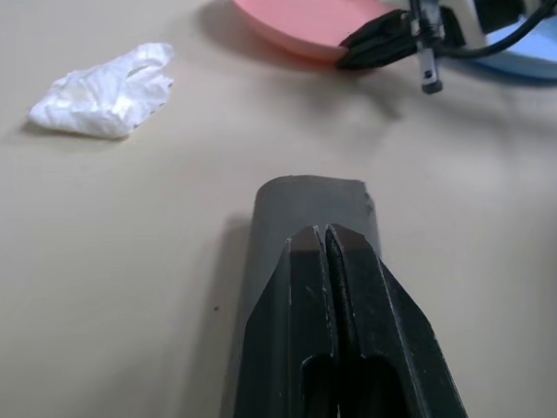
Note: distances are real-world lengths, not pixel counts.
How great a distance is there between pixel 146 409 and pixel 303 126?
0.631 feet

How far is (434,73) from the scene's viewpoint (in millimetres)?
233

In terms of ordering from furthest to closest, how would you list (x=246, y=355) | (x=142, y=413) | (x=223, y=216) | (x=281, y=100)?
(x=281, y=100), (x=223, y=216), (x=142, y=413), (x=246, y=355)

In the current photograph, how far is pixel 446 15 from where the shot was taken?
0.777 feet

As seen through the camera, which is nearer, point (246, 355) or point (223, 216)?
point (246, 355)

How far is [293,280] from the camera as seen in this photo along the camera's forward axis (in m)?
0.068

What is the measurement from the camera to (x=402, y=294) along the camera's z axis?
6.8 cm

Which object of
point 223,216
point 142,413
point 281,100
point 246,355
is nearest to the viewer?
point 246,355

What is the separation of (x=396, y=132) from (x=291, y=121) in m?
0.074

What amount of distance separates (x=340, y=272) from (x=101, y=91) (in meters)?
0.242

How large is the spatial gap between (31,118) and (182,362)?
184mm

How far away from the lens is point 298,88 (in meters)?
0.297

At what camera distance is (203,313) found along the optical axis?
0.166 metres

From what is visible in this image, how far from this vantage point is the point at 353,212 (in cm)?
17.1

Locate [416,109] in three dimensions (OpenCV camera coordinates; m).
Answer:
(0.106, -0.076, 0.290)

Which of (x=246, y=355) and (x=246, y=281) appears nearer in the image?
(x=246, y=355)

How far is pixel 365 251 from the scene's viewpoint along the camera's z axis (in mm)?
75

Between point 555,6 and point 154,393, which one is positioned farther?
point 555,6

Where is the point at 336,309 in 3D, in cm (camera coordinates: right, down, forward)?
(1.0, 1.7, 6.6)

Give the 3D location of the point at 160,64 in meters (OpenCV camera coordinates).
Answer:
(-0.089, -0.109, 0.289)

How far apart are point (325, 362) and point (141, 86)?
0.262 m

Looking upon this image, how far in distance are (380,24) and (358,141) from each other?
100 mm

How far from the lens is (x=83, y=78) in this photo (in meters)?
0.258
